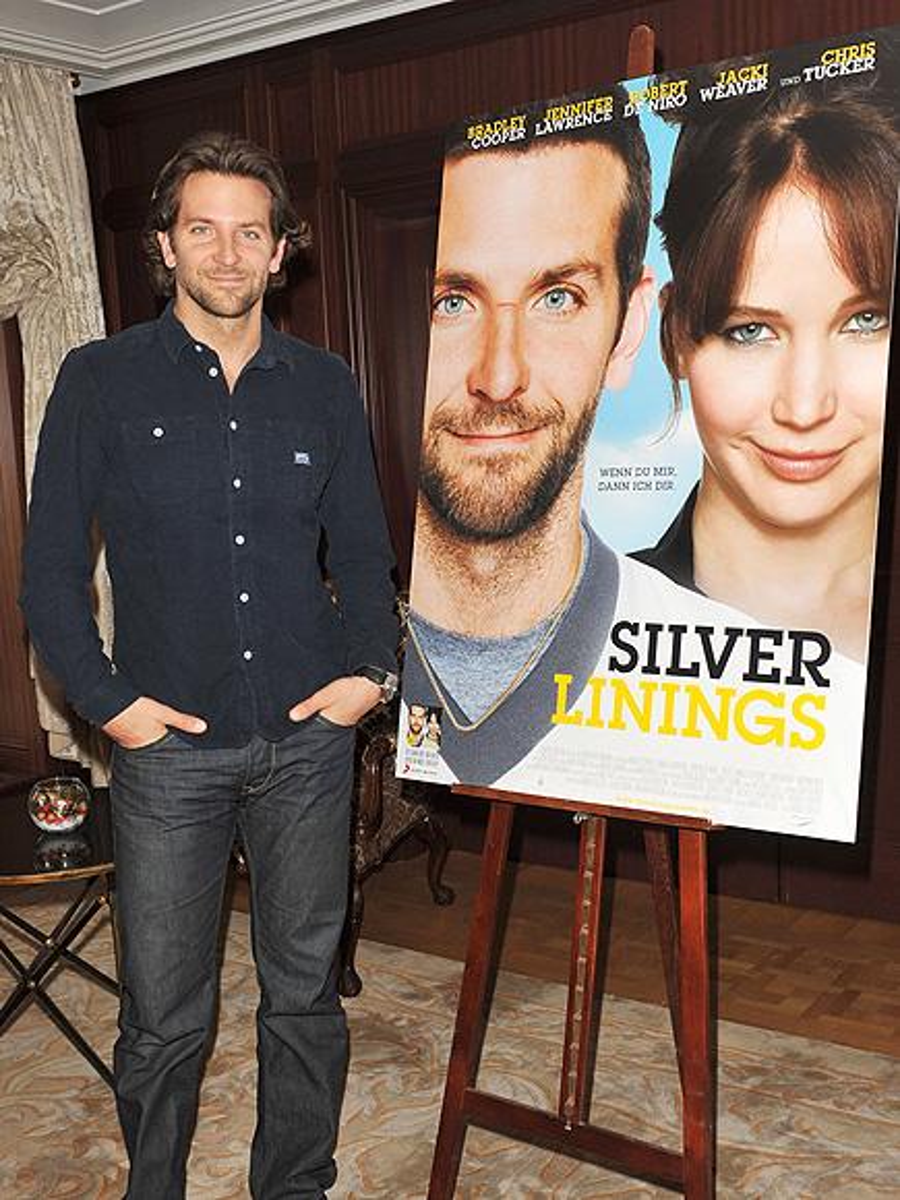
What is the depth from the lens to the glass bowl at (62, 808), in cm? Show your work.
Edge pixels: (27, 805), (90, 805)
Real size across the line of sight: about 14.0 cm
Apparent size = 90 - 27 = 63 px
Focal length: about 1360 px
Depth = focal length * real size / apparent size = 1360 * 14.0 / 63 = 302.2 cm
